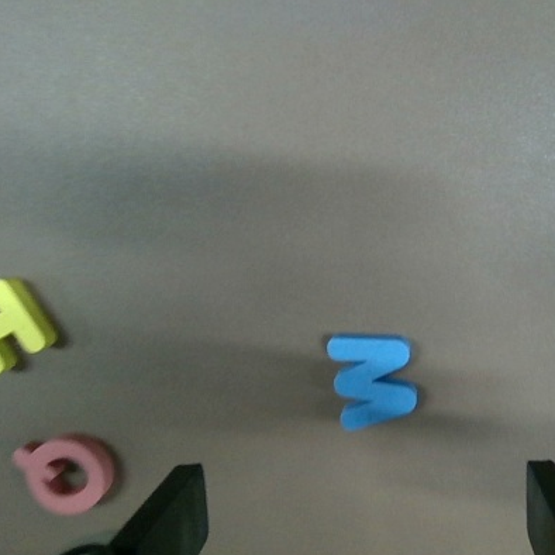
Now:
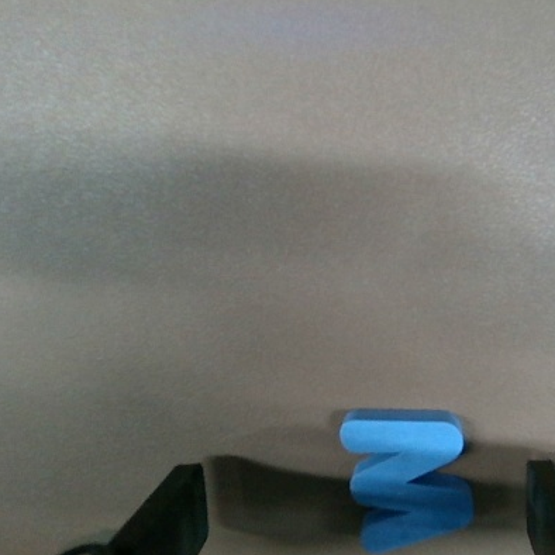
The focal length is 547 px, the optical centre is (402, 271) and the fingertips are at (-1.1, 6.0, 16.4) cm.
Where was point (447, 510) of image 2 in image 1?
[399, 401]
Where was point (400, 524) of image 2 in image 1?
[366, 410]
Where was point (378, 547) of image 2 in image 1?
[351, 425]
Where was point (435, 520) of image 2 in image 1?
[391, 407]
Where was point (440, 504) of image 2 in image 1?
[394, 397]
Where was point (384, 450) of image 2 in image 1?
[356, 359]
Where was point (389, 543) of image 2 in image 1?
[358, 422]
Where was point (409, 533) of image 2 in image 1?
[372, 416]
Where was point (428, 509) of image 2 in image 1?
[386, 399]
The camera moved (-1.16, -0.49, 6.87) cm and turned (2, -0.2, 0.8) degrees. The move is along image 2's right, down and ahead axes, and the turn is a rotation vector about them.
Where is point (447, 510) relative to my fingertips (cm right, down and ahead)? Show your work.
Same point in image 1: (399, 401)
Lens distortion: small
With the camera's turn undone = (399, 401) rotated by (-2, 0.2, -0.8) degrees = (403, 421)
Shift in y = 421 - 510 = -89 px
Pixels from centre = 421 - 271 = 150 px
Depth = (focal length × move down - pixels from centre × move ahead) / shift = (547 × (-0.49) - 150 × 6.87) / (-89) = (-268.03 - 1030.5) / (-89) = -1298.53 / (-89) = 14.6 cm
Right of the camera = (x - centre x) × depth / focal length = (447 - 402) × 14.6 / 547 = 1.2 cm
Down from the camera = (y - centre y) × depth / focal length = (510 - 271) × 14.6 / 547 = 6.4 cm
From the fingertips = (right, down, depth) - fingertips = (1.2, 6.4, 14.6) - (-1.1, 6.0, 16.4) = (2.3, 0.4, -1.8) cm
Between the fingers? maybe
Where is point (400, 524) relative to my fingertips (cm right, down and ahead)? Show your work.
Same point in image 1: (366, 410)
Lens distortion: small
With the camera's turn undone = (366, 410) rotated by (-2, 0.2, -0.8) degrees = (370, 431)
Shift in y = 431 - 524 = -93 px
Pixels from centre = 431 - 271 = 160 px
Depth = (focal length × move down - pixels from centre × move ahead) / shift = (547 × (-0.49) - 160 × 6.87) / (-93) = (-268.03 - 1099.2) / (-93) = -1367.23 / (-93) = 14.7 cm
Right of the camera = (x - centre x) × depth / focal length = (400 - 402) × 14.7 / 547 = -0.1 cm
Down from the camera = (y - centre y) × depth / focal length = (524 - 271) × 14.7 / 547 = 6.8 cm
From the fingertips = (right, down, depth) - fingertips = (-0.1, 6.8, 14.7) - (-1.1, 6.0, 16.4) = (1.0, 0.8, -1.7) cm
Between the fingers? yes
